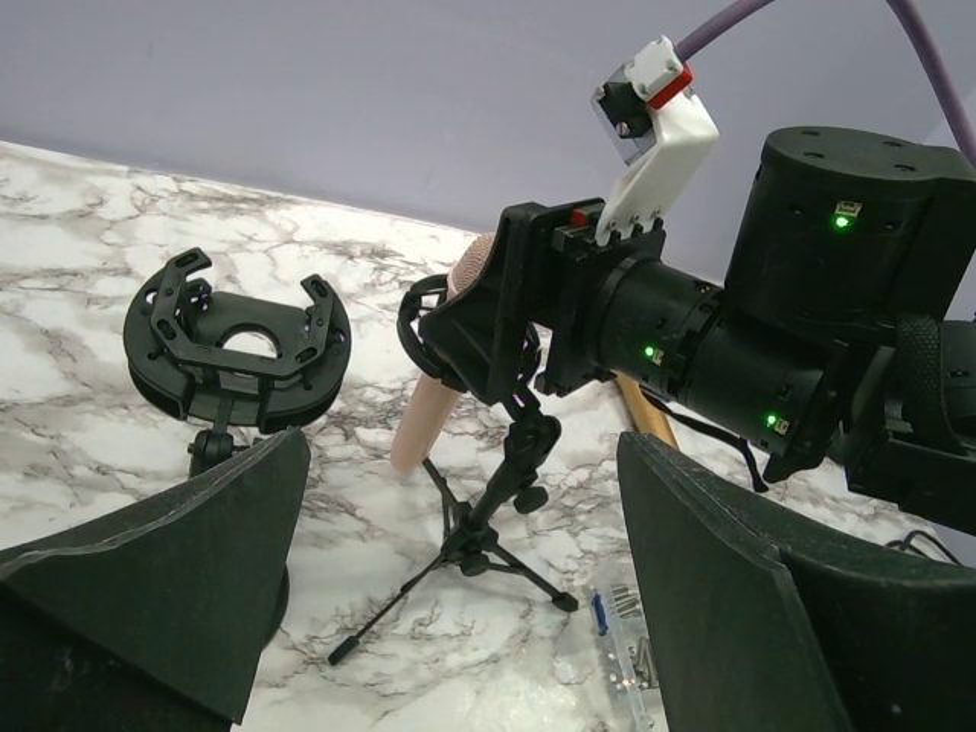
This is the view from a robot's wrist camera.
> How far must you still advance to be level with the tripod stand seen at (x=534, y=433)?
Around 11.5 cm to go.
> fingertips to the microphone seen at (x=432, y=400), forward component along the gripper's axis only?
That'd be 16.6 cm.
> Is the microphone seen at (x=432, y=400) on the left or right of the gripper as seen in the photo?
The answer is left.
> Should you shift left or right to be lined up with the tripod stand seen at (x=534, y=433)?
The tripod stand seen at (x=534, y=433)? right.
